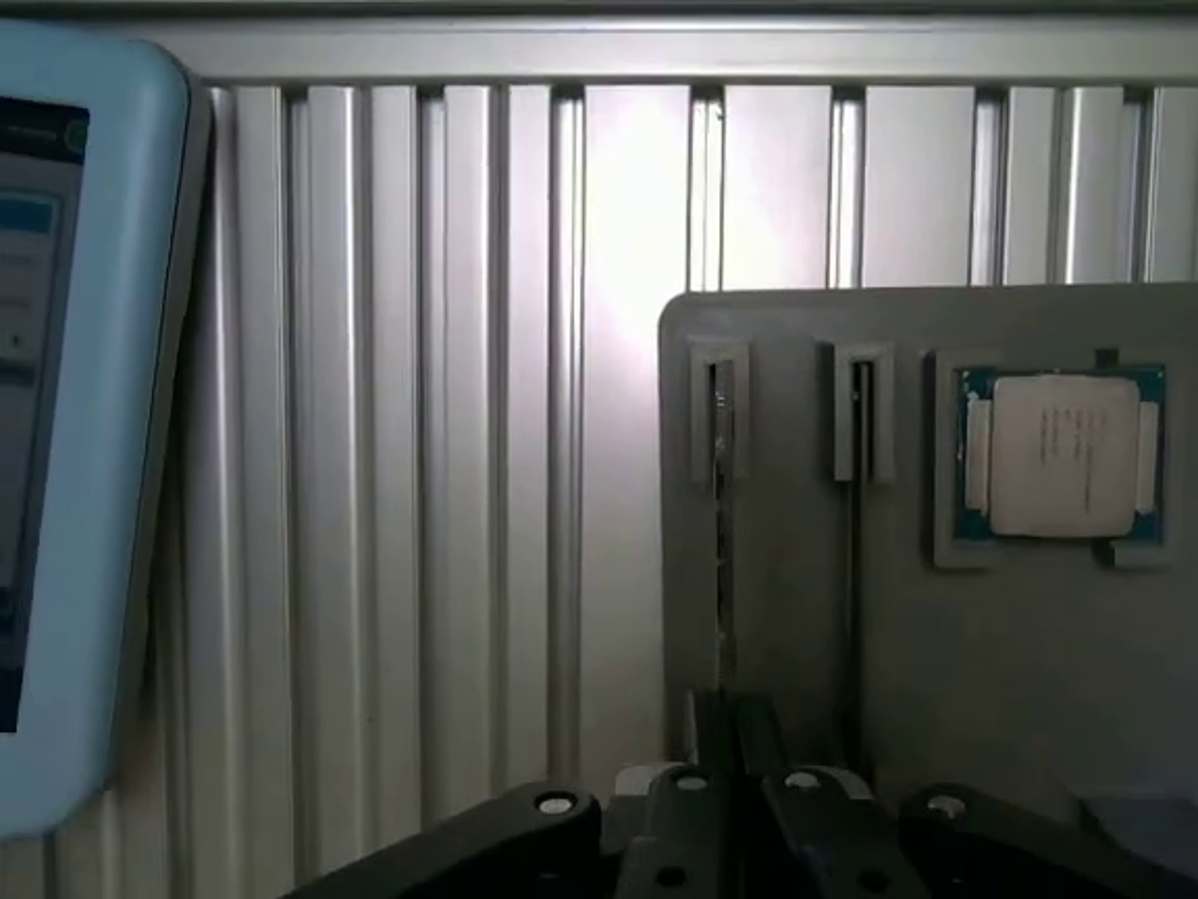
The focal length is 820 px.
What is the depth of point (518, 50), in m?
0.232
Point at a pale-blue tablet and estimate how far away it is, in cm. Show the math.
Location: (105, 119)
Endpoints: (105, 36), (105, 781)
Size in pixels = 781 - 36 = 745 px
Real size ≈ 19.6 cm
Distance from the camera = focal length * real size / size in pixels = 820 * 19.6 / 745 = 21.6 cm
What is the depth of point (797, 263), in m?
0.232
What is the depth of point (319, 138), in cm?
23.6
